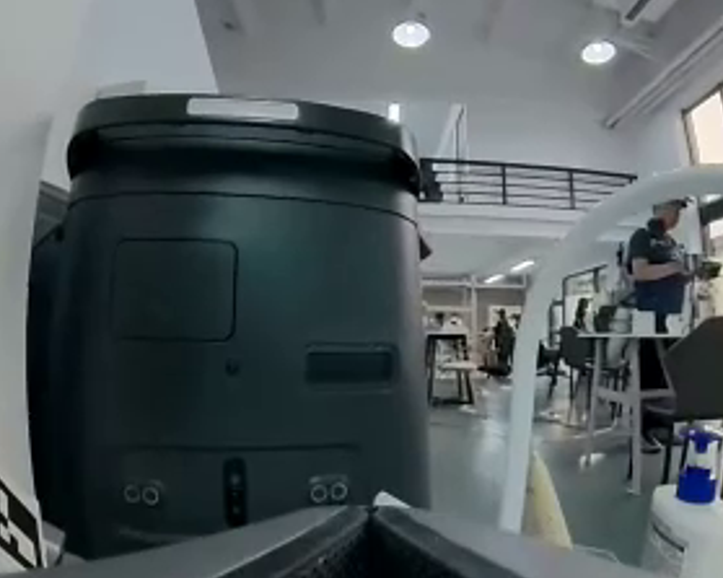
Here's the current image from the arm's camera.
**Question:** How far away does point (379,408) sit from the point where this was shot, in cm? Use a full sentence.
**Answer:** The range from the camera to point (379,408) is 48.8 centimeters.

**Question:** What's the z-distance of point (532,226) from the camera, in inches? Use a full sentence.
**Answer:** The camera sees point (532,226) at a depth of 226.9 inches.

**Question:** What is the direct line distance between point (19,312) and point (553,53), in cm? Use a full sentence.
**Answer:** The straight-line distance between point (19,312) and point (553,53) is 704.8 centimeters.

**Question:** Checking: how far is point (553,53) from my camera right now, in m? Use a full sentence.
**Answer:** Point (553,53) appears at a camera distance of 5.303 meters.

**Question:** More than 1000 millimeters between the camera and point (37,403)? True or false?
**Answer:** False

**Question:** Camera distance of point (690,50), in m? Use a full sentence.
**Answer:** In this image, the depth of point (690,50) is roughly 3.718 meters.

